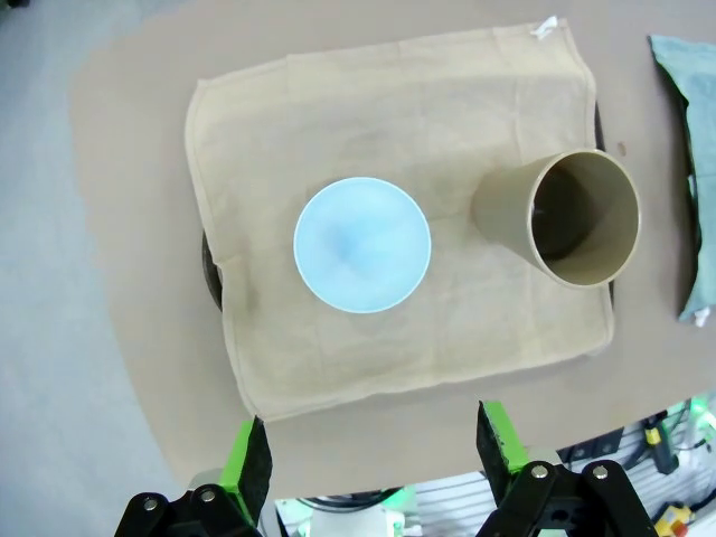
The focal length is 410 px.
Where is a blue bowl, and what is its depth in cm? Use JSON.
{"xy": [361, 237], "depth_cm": 36.3}
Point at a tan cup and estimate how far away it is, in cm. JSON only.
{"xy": [563, 209], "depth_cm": 32.0}
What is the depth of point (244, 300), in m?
0.40
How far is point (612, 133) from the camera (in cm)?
36.2
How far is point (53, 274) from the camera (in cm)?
130.1
